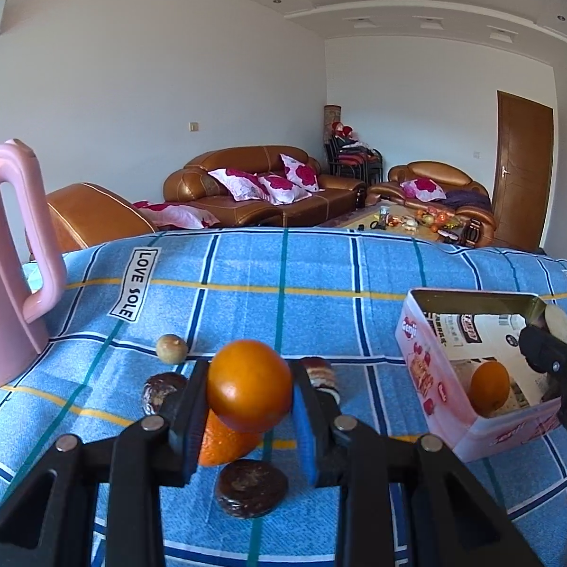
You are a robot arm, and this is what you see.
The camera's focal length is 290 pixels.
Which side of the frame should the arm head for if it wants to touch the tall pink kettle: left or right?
left
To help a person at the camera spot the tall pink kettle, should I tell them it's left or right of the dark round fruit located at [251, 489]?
left
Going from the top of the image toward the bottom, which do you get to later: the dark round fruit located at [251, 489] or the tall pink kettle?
the dark round fruit
